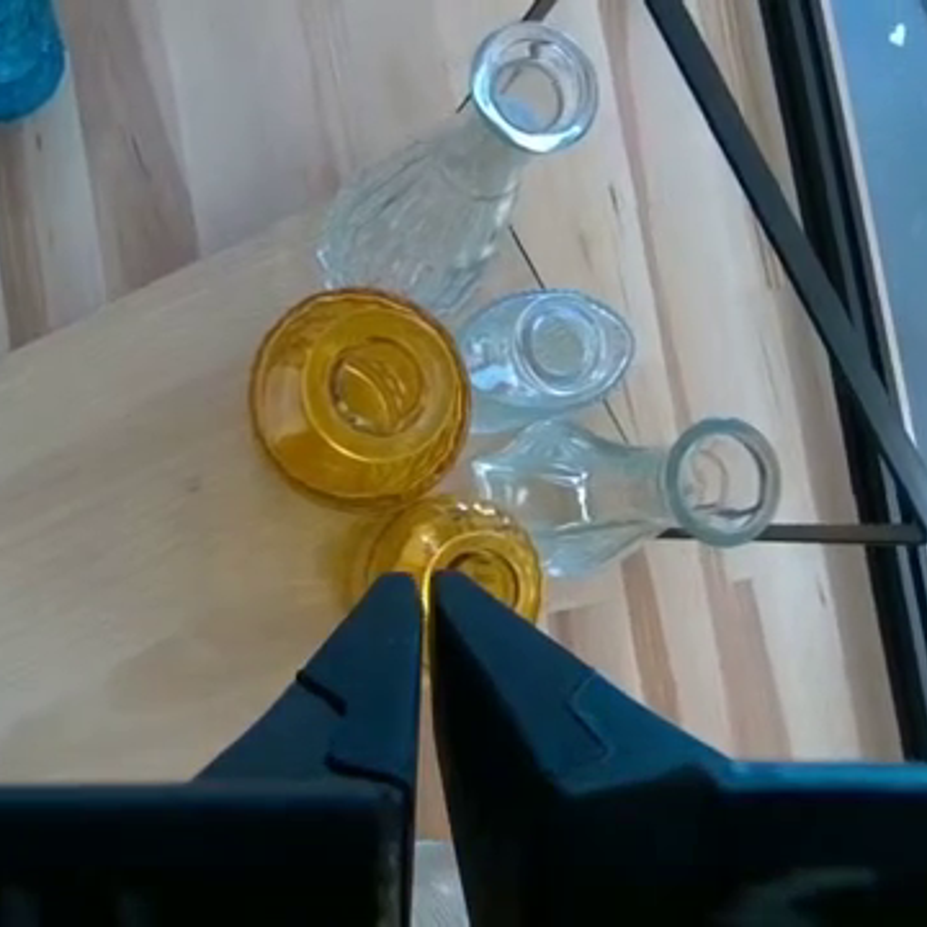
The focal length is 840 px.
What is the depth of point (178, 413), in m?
0.33
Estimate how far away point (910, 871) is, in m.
0.04
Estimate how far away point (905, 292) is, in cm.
148.1
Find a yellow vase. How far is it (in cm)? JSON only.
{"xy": [359, 395], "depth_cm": 24.9}
